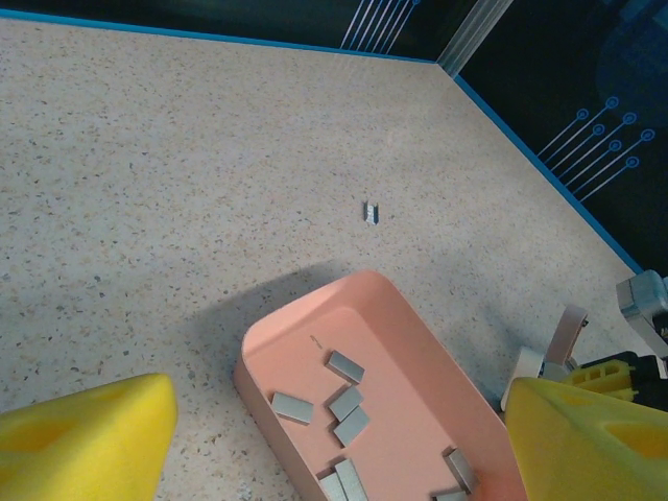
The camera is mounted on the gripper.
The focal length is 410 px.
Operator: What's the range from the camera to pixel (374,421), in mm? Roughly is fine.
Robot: About 275 millimeters
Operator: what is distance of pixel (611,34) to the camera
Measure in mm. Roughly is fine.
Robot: About 618 millimeters
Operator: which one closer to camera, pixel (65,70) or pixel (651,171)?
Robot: Pixel (65,70)
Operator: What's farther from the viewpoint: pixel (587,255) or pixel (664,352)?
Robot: Pixel (587,255)
